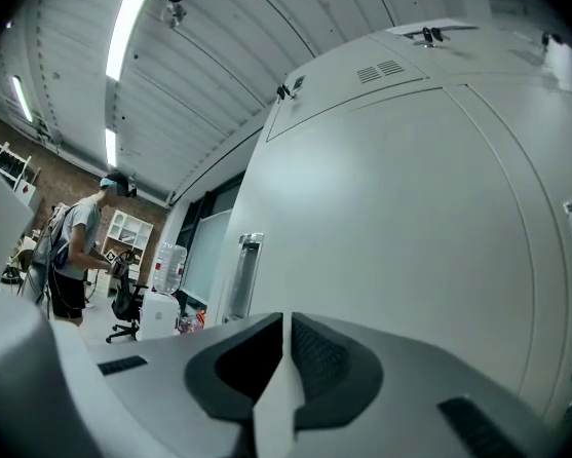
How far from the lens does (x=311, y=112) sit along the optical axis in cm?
19.6

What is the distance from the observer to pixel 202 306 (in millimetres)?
1656

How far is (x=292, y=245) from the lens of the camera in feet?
0.415

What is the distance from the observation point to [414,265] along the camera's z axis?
6.8cm

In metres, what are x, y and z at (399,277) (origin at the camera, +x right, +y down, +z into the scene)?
(0.062, 0.026, 0.070)

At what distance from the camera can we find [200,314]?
1310 millimetres

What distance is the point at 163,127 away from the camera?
1.663 m

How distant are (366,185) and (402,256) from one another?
0.186 ft

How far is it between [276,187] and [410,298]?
15.6 cm

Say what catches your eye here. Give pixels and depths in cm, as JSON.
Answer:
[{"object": "handle", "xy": [244, 274], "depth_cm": 15.1}]

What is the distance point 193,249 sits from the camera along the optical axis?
240.7 centimetres

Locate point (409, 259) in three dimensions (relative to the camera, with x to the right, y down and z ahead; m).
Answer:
(0.068, 0.016, 0.071)

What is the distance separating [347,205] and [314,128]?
12.6cm

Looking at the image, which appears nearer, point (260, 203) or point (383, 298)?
point (383, 298)

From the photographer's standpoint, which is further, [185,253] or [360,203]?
[185,253]

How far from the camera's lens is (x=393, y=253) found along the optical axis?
0.077 meters

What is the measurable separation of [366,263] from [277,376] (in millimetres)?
103

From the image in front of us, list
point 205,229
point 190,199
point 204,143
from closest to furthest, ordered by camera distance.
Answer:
1. point 204,143
2. point 205,229
3. point 190,199
